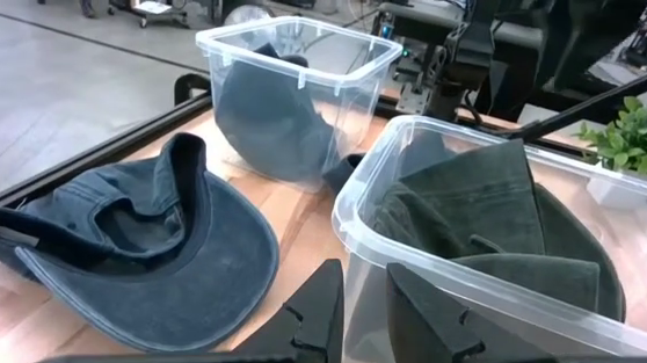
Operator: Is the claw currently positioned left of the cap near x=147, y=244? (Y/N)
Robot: N
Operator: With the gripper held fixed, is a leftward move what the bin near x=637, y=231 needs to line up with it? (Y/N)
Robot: Y
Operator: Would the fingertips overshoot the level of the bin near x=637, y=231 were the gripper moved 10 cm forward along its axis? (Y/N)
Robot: N
